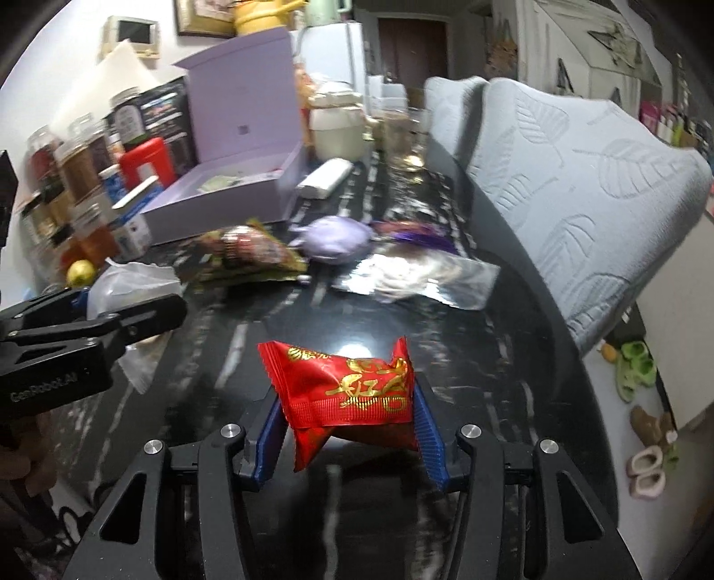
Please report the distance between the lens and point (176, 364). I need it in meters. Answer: 0.185 meters, roughly.
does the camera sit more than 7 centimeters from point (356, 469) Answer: Yes
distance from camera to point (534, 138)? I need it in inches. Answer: 11.4 inches, roughly.
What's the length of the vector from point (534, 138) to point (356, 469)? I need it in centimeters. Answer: 46.5 centimeters or so.
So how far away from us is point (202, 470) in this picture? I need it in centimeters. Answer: I'd estimate 5.5 centimeters.
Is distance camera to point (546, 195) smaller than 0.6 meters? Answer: Yes
